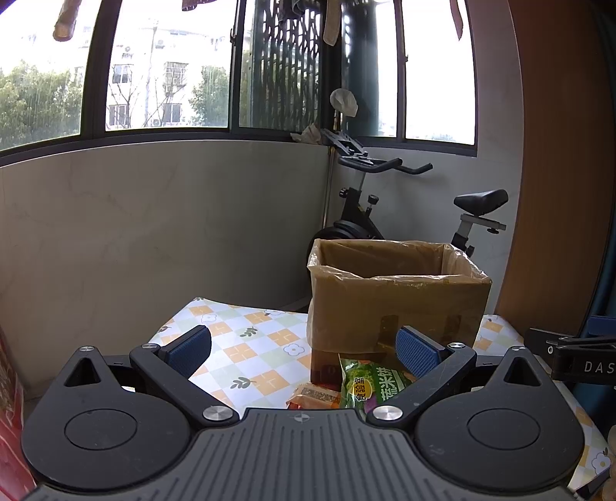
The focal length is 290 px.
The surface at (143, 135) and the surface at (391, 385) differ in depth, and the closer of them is the surface at (391, 385).
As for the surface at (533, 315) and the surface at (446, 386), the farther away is the surface at (533, 315).
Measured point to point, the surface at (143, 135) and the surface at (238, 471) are 143.1 cm apart.
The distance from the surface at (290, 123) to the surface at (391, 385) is 184.5 cm.
